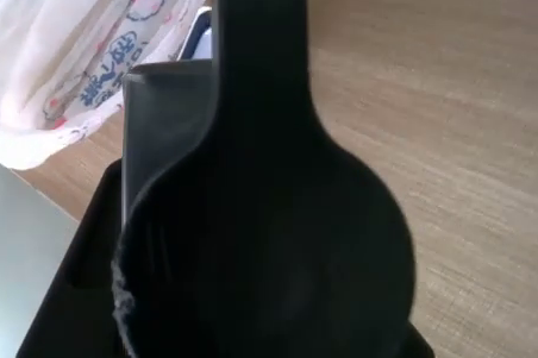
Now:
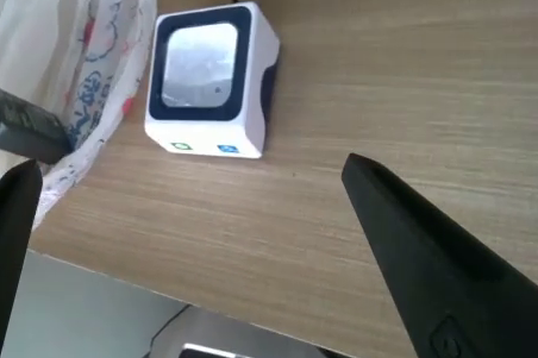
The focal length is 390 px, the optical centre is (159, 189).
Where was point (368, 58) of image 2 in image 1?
[385, 106]
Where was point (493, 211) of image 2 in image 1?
[438, 285]
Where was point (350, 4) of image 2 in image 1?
[390, 46]
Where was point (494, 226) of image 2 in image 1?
[433, 299]
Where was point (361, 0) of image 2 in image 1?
[401, 46]
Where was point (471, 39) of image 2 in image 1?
[486, 121]
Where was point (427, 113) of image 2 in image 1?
[418, 177]
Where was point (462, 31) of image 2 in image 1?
[481, 110]
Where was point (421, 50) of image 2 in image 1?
[437, 115]
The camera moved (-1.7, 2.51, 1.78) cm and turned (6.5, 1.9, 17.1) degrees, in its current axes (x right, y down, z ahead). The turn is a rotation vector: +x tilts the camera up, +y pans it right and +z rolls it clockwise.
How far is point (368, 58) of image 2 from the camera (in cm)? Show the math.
In image 1: (385, 106)
Lens distortion: small
Without the rotation = (385, 106) rotated by (-6.5, -1.9, -17.1) degrees = (336, 94)
Disparity in y = 94 − 58 = 36 px
Pixels from centre = 94 − 189 = -95 px
Depth = (focal length × move down − pixels from centre × move ahead) / disparity = (390 × 2.51 − (-95) × 1.78) / 36 = (978.9 − (-169.1)) / 36 = 1148 / 36 = 31.9 cm
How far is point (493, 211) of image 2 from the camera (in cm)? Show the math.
In image 1: (438, 285)
Lens distortion: small
Without the rotation = (438, 285) rotated by (-6.5, -1.9, -17.1) degrees = (447, 244)
Disparity in x = 447 − 493 = -46 px
Pixels from centre = 447 − 159 = 288 px
Depth = (focal length × move right − pixels from centre × move ahead) / disparity = (390 × (-1.7) − 288 × 1.78) / (-46) = (-663 − 512.64) / (-46) = -1175.64 / (-46) = 25.6 cm
